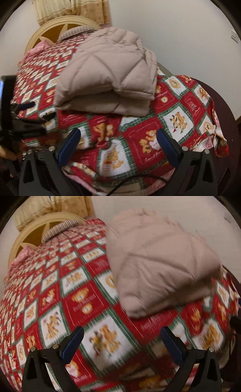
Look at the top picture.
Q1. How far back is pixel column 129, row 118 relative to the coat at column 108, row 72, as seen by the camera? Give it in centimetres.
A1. 6.6

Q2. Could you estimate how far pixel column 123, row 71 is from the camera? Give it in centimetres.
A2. 13.2

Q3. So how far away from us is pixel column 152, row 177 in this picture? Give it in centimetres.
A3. 11.4

